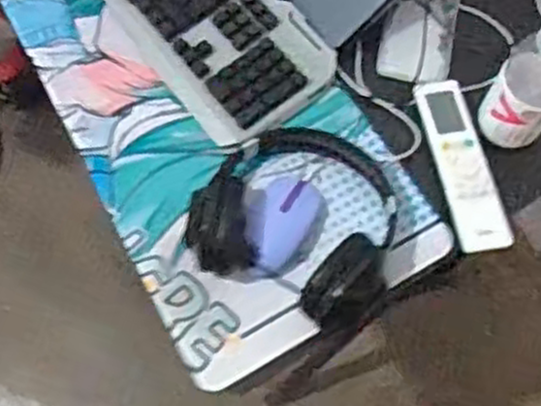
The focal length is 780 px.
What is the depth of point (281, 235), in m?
0.757
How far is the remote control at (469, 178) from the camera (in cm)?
83.1
